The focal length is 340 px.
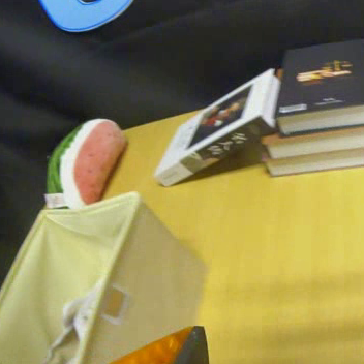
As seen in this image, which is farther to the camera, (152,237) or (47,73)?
(47,73)

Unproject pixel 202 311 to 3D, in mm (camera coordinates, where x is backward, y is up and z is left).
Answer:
(-418, -194, -18)

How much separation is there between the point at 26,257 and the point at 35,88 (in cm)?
70.2

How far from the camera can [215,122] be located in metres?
0.58

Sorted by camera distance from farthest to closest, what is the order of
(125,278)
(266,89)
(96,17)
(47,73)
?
1. (47,73)
2. (96,17)
3. (266,89)
4. (125,278)

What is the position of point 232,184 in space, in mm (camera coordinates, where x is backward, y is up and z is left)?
(-576, -5, -85)

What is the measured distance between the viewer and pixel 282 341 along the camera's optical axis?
33.3 cm

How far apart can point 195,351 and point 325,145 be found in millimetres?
417

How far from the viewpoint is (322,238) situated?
412mm

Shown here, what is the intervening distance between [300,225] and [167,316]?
0.754 feet

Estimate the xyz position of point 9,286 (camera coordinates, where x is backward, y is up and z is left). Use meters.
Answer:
(-0.398, -0.149, 0.245)

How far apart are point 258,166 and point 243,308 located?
0.29 m

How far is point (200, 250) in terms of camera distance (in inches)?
19.69

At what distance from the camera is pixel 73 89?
92.9 cm

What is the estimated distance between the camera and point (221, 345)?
1.209ft

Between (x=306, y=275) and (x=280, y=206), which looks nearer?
(x=306, y=275)

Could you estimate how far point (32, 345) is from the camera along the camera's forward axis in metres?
0.39

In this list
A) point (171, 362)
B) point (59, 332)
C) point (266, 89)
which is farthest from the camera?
point (266, 89)

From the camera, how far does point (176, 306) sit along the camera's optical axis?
1.257 feet

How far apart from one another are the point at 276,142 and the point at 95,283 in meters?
0.38

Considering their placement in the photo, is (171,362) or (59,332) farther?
(59,332)

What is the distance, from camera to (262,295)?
393 mm

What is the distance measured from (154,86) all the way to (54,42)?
0.34 meters
